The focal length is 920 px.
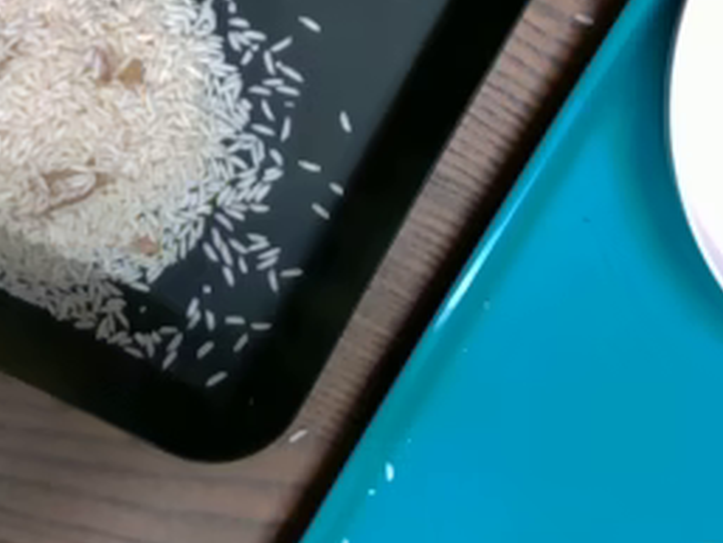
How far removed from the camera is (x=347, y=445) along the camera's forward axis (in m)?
0.294

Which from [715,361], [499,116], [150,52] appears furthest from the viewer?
[715,361]

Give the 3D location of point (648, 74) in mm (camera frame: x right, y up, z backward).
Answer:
(84, 59, -287)

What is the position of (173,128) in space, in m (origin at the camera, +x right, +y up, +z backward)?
(-0.056, 0.042, -0.263)

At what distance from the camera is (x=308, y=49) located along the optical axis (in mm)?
268

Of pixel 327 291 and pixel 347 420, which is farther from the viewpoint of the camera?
pixel 347 420

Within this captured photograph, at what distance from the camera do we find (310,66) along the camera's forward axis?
0.269 meters

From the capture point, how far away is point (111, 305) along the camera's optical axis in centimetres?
27.0

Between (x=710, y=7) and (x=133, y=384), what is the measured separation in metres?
0.201

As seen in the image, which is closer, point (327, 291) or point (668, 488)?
point (327, 291)

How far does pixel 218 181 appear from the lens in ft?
0.882

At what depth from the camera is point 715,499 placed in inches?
12.50

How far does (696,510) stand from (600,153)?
0.404 feet

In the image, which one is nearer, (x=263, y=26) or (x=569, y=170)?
(x=263, y=26)

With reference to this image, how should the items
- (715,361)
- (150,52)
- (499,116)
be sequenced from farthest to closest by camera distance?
(715,361), (499,116), (150,52)

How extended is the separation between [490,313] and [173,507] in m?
0.118

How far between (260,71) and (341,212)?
0.048 metres

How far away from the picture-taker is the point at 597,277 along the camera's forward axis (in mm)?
297

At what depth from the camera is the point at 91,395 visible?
0.845 feet

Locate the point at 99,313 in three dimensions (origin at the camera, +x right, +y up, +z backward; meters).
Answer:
(-0.080, -0.013, -0.270)

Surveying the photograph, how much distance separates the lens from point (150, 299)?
0.272 meters

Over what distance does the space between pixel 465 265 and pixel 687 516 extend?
0.118m

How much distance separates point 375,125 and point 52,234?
10.2cm
